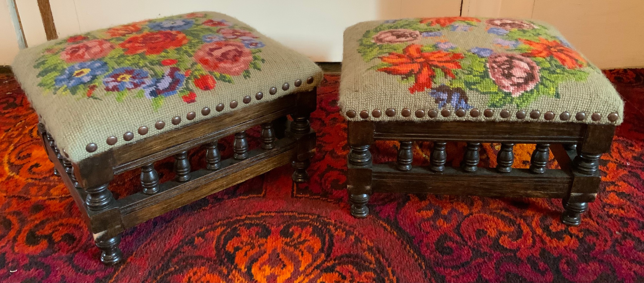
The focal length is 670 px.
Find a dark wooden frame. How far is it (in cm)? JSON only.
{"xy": [185, 181], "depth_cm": 82.0}
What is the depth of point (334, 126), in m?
1.074
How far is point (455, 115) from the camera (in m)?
0.741
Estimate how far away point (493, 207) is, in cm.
87.3
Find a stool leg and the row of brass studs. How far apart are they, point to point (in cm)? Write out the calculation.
Stool leg: at (303, 134), depth ≈ 88.7 cm
Row of brass studs: at (485, 114), depth ≈ 73.6 cm
Difference across the image ≈ 20.6 cm
Depth difference = 88.7 − 73.6 = 15.1 cm
Distance = √(difference across the image² + depth difference²) = √(20.6² + 15.1²) = 25.5 cm
